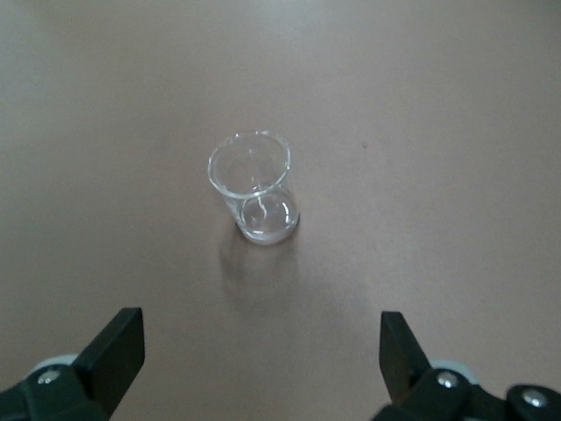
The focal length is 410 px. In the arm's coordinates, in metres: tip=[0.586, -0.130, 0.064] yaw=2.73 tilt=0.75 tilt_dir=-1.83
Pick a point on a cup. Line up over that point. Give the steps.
Cup: at (260, 212)
Going straight down, the gripper lands at: (290, 356)
Offset right in the picture ~ -0.020 m
Offset up in the picture ~ 0.093 m
Picture right, in the arm's axes = (cos(yaw), sin(yaw)) = (cos(2.73), sin(2.73)) = (-0.916, 0.400)
Picture up, in the arm's axes = (-sin(yaw), cos(yaw)) = (-0.400, -0.916)
Move = offset right * picture right + offset up * picture up = -0.020 * (-0.916, 0.400) + 0.093 * (-0.400, -0.916) = (-0.019, -0.093) m
Goal = tip + move = (0.586, -0.130) + (-0.019, -0.093) = (0.567, -0.223) m
Distance to move = sqrt((-0.019)**2 + (-0.093)**2) = 0.095 m
Lined up before moving (within 0.02 m)? 0.095 >= 0.02, so no
